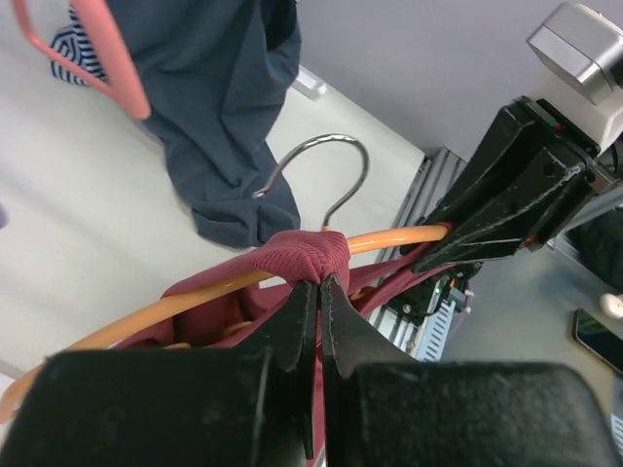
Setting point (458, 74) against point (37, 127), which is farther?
point (458, 74)

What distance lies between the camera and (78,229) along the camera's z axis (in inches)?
18.54

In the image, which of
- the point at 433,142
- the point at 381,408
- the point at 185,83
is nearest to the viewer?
the point at 381,408

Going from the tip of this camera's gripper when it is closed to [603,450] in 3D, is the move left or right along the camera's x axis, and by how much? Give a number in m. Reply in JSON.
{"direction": "right", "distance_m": 0.021}

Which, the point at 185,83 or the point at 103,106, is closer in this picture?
the point at 185,83

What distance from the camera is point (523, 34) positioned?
59.2 centimetres

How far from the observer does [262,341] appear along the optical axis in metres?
0.083

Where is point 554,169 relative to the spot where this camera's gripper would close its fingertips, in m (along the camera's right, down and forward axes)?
(0.136, -0.056, 0.068)

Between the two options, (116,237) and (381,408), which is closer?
(381,408)

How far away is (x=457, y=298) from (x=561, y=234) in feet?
1.237

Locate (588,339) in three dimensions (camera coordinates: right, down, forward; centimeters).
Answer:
(51.6, 19.9, 71.3)

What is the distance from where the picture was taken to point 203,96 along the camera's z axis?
1.758ft

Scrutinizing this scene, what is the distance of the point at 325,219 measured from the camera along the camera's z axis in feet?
1.962

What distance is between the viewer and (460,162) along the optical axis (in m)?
0.815

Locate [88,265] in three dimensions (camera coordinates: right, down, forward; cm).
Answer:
(-27.7, 3.8, 45.7)

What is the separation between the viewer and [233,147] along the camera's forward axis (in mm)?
574

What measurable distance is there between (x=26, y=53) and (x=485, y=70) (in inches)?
28.56

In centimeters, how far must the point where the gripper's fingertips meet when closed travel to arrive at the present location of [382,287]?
16.3

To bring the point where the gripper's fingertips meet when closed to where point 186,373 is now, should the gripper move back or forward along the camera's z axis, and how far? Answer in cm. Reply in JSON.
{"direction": "back", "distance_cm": 11.6}

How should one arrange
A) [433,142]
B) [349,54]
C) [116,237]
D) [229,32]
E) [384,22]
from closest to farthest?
1. [229,32]
2. [116,237]
3. [384,22]
4. [349,54]
5. [433,142]

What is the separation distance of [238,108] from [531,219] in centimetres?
41.8

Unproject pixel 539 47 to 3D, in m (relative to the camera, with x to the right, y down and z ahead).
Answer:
(0.114, -0.095, 0.192)

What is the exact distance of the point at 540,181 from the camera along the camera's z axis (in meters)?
0.223

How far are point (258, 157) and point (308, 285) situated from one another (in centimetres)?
49.4

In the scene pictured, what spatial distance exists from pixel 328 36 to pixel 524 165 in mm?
595

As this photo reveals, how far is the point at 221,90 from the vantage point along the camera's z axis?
53.0 centimetres

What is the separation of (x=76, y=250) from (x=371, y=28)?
597 mm
